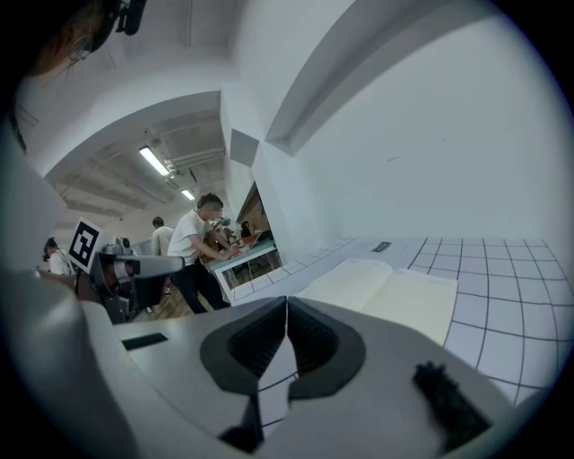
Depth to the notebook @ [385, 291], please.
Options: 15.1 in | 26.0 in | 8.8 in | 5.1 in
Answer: 8.8 in
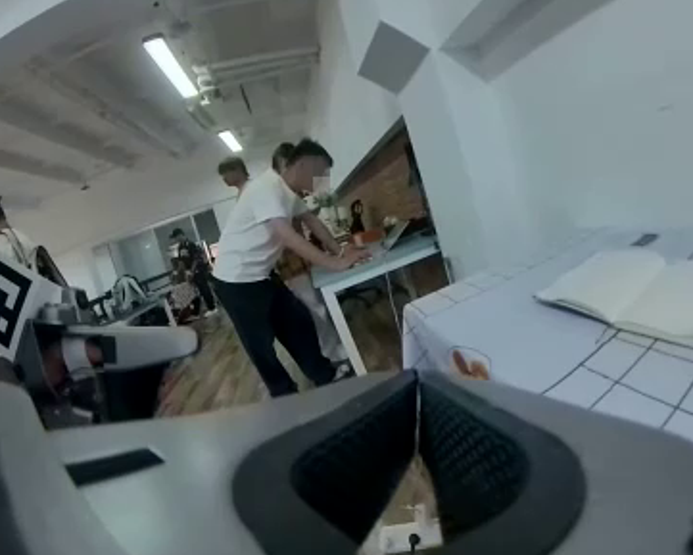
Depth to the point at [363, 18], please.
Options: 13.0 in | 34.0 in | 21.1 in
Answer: 34.0 in
